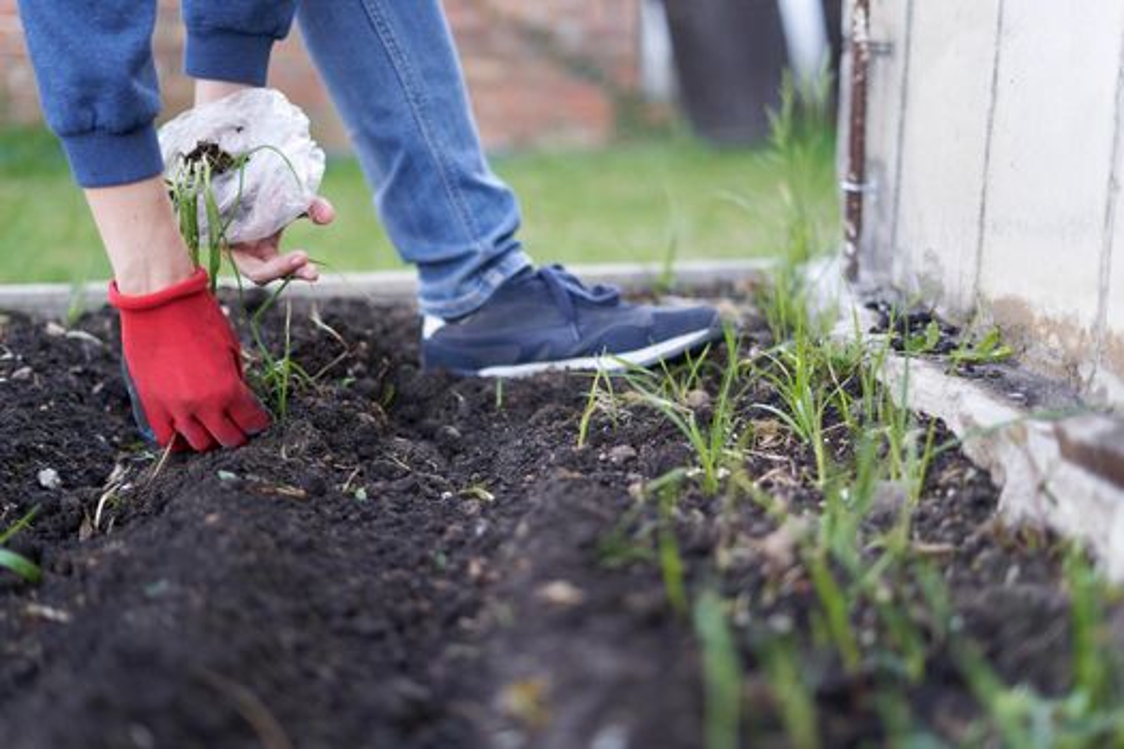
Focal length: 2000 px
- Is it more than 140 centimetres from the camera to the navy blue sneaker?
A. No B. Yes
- B. Yes
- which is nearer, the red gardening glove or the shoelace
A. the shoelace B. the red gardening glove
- B. the red gardening glove
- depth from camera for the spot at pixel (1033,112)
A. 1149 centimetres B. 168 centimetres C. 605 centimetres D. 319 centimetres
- B. 168 centimetres
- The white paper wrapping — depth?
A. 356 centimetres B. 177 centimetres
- B. 177 centimetres
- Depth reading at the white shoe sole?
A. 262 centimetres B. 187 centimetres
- B. 187 centimetres
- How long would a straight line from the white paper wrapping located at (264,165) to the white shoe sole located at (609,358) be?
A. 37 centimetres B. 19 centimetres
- A. 37 centimetres
